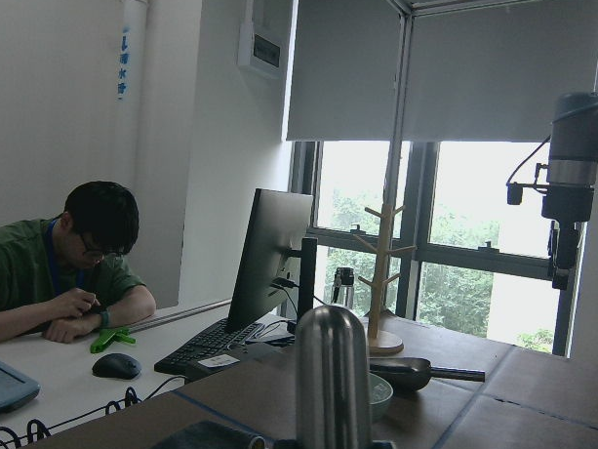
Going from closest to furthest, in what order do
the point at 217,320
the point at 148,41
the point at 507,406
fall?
1. the point at 507,406
2. the point at 217,320
3. the point at 148,41

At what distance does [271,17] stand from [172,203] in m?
1.33

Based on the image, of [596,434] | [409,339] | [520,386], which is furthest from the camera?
[409,339]

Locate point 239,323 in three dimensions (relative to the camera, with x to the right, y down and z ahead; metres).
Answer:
(-0.130, 0.217, 0.996)

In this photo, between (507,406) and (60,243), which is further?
(60,243)

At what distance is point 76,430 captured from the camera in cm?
60.8

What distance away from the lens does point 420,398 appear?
81.0 centimetres

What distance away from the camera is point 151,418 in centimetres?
66.1

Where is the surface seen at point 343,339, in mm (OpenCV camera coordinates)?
(15, 37, 148)

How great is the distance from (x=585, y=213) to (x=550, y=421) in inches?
13.94

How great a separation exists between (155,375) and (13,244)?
57.4 cm

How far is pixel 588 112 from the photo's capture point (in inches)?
28.37

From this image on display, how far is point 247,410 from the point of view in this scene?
0.71 metres

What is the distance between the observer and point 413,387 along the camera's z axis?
0.82 meters

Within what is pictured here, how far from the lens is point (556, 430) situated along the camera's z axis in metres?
0.73

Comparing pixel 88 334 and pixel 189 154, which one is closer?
pixel 88 334

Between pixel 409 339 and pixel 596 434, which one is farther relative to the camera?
pixel 409 339

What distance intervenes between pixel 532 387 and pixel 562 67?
185.9 cm

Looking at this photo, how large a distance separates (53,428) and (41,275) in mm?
632

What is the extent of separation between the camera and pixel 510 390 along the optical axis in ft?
2.87

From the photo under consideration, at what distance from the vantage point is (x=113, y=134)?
2.49 m

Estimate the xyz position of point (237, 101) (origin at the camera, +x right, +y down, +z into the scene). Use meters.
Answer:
(-0.355, -0.714, 2.626)

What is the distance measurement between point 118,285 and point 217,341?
43.8 cm
